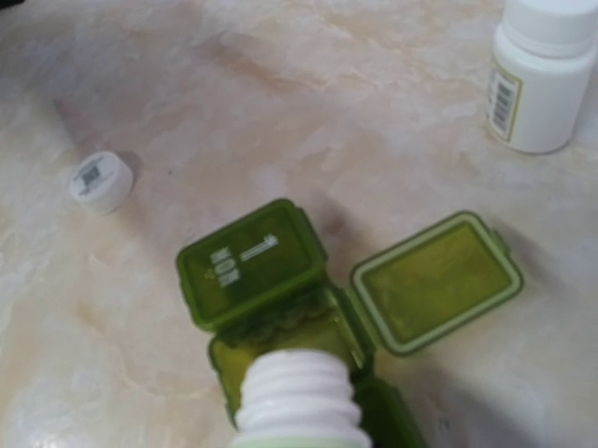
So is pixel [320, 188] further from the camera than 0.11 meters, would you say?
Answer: yes
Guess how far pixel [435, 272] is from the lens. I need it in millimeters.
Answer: The depth is 123 millimeters.
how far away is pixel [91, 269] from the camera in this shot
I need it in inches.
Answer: 7.0 inches.
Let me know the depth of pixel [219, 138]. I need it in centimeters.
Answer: Maybe 20.1 centimeters.
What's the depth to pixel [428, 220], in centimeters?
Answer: Somewhere near 15.7 centimeters.
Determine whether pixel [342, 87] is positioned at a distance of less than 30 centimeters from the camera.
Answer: yes
